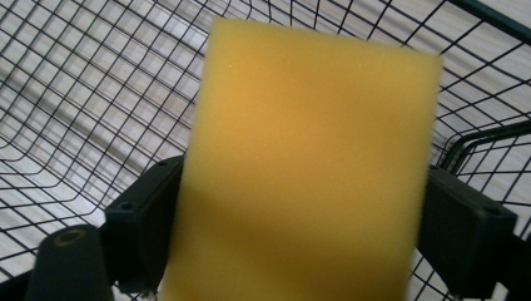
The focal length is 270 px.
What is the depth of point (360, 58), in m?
0.068
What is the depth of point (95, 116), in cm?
15.6
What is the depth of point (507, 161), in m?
0.142
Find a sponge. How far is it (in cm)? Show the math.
Pixel: (307, 169)
Edges: (186, 157), (422, 199)
Apparent size = sqrt((422 - 186)**2 + (199 - 157)**2) = 240 px
Actual size ~ 6.0 cm
Distance from the camera = focal length * actual size / apparent size = 270 * 6.0 / 240 = 6.8 cm
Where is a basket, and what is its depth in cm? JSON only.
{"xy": [80, 88], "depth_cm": 15.8}
